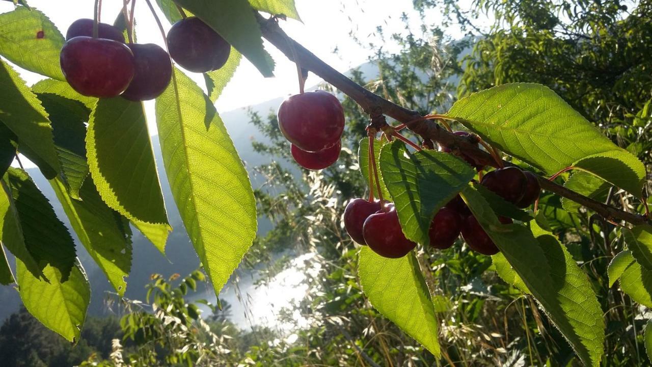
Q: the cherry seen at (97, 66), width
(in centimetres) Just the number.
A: 2.3
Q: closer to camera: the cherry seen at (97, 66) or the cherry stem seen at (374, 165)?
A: cherry
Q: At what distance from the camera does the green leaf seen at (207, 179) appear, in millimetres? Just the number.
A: 221
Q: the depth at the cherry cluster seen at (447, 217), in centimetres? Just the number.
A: 22.5
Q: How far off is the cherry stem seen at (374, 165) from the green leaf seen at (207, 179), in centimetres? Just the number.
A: 5.9
